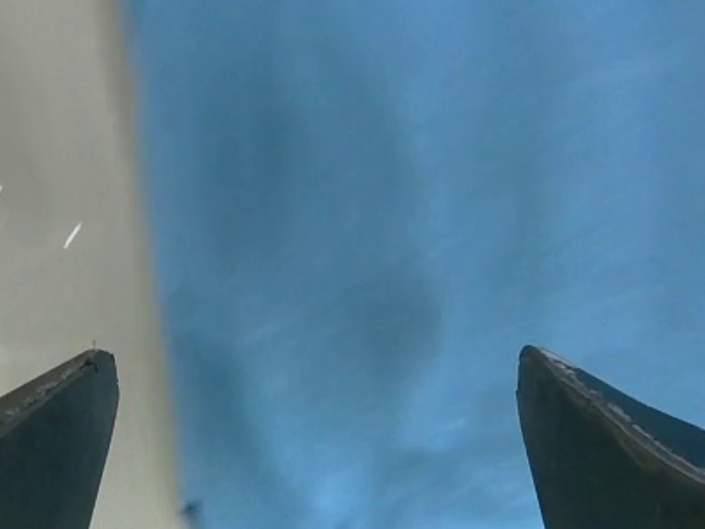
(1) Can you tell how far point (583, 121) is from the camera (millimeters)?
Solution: about 186 millimeters
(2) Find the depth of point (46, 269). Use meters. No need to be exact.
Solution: about 0.17 meters
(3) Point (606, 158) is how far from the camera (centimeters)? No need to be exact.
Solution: about 19 centimeters
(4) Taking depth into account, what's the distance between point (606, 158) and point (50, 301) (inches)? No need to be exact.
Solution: about 6 inches
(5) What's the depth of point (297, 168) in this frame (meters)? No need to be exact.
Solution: about 0.17 meters
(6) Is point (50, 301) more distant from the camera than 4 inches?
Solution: yes
